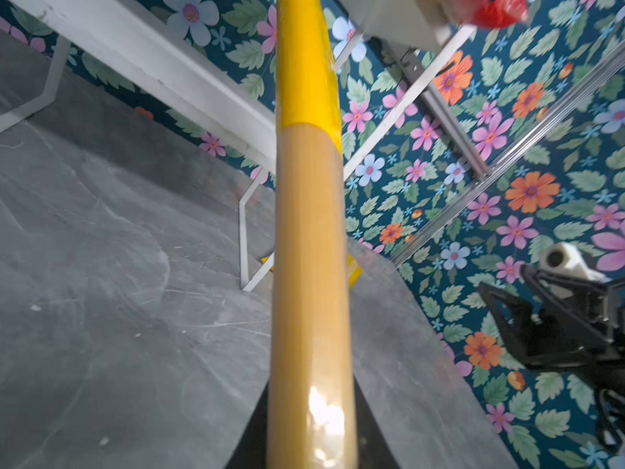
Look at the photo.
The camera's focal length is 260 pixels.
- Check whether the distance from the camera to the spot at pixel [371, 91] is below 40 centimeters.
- nope
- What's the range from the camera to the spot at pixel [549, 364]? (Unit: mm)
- 274 millimeters
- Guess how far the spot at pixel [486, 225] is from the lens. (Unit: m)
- 0.806 meters
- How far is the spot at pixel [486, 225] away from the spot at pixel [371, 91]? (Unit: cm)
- 53.0 centimeters
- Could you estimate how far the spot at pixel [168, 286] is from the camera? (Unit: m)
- 0.281 meters
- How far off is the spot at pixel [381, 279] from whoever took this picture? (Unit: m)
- 0.739 meters
